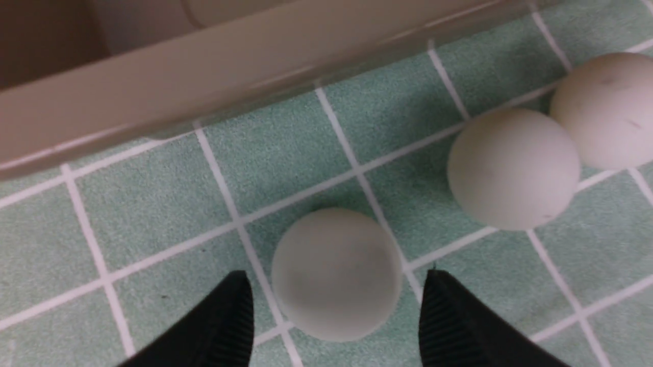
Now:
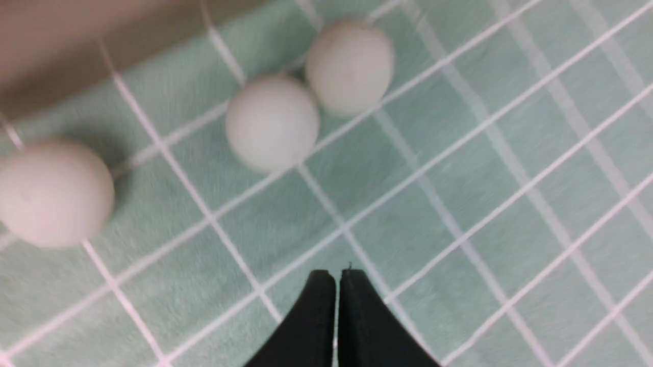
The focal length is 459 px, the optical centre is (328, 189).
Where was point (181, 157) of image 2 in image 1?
[379, 187]
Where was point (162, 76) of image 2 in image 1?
[370, 96]
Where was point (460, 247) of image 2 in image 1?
out of view
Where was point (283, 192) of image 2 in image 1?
[500, 254]
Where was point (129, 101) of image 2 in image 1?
[331, 120]
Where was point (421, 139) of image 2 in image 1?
out of view
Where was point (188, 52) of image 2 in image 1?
[402, 72]
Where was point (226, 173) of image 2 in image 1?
[430, 218]
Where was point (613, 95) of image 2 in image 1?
out of view
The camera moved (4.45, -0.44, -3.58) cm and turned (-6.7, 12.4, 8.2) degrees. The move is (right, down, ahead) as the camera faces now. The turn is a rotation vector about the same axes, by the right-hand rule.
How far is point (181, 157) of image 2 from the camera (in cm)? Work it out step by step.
In image 1: (379, 187)
Lens distortion: small
Without the rotation = (379, 187) rotated by (6.7, -12.4, -8.2) degrees = (275, 133)
Disparity in x = 275 - 181 = 94 px
Pixels from centre = 275 - 328 = -53 px
Depth = (focal length × move right - pixels from centre × move ahead) / disparity = (459 × 4.45 - (-53) × (-3.58)) / 94 = (2042.55 - 189.74) / 94 = 1852.81 / 94 = 19.7 cm
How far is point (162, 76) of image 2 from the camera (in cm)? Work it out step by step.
In image 1: (370, 96)
Lens distortion: small
Without the rotation = (370, 96) rotated by (6.7, -12.4, -8.2) degrees = (252, 40)
Disparity in x = 252 - 162 = 90 px
Pixels from centre = 252 - 328 = -76 px
Depth = (focal length × move right - pixels from centre × move ahead) / disparity = (459 × 4.45 - (-76) × (-3.58)) / 90 = (2042.55 - 272.08) / 90 = 1770.47 / 90 = 19.7 cm
